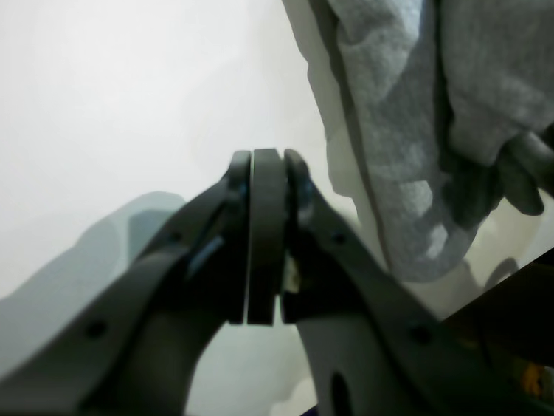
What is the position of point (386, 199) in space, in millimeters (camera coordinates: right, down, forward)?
(54, -4, 198)

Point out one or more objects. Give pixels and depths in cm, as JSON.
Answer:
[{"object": "T-shirt", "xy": [393, 111], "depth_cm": 18.0}]

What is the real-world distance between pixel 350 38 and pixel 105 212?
0.416ft

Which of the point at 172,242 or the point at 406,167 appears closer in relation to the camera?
the point at 172,242

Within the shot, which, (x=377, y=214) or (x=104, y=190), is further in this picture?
(x=377, y=214)

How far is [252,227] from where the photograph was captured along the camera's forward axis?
96 millimetres

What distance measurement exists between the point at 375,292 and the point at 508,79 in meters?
0.133

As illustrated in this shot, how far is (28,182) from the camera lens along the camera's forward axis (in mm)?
137

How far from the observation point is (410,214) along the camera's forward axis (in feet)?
0.649

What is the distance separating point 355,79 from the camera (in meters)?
0.181

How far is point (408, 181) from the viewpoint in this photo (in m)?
0.193

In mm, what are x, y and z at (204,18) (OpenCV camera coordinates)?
(-31, -80, 167)

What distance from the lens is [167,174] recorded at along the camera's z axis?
164 mm

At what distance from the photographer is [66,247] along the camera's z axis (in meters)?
0.146

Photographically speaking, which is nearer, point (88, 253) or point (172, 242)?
point (172, 242)

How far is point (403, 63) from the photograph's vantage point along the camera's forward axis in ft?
0.560

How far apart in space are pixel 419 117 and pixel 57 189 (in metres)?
0.154
